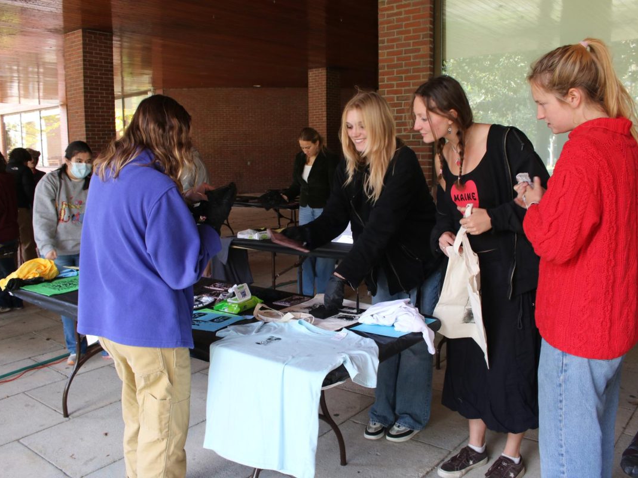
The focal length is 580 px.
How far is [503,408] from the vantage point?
7.96 ft

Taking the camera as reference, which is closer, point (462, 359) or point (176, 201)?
point (176, 201)

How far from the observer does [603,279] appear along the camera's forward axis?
160 centimetres

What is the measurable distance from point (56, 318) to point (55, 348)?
3.12 ft

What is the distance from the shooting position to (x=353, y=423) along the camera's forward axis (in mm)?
3197

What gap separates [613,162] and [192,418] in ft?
8.62

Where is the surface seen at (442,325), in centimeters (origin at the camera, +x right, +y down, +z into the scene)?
(53, 37, 248)

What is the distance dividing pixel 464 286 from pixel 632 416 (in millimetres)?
1685

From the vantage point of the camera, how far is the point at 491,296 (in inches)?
94.4

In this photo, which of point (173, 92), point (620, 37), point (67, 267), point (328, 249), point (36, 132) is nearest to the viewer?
point (67, 267)

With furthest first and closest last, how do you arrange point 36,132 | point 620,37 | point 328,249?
1. point 36,132
2. point 620,37
3. point 328,249

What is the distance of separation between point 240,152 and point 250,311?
19551 millimetres

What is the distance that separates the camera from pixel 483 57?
6661 mm

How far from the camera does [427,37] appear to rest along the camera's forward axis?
6.65 meters

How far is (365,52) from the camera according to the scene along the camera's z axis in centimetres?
1427

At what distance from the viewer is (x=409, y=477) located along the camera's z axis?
264 cm

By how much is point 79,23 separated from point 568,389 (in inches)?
443

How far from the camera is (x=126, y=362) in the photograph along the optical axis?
7.32 feet

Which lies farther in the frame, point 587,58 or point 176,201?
point 176,201

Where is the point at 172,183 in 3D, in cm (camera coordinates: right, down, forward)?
(-50, -19, 199)

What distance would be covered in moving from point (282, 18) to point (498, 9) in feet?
17.6

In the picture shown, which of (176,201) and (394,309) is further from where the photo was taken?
(394,309)

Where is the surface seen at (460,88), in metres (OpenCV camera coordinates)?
(0.57, -0.60, 2.32)
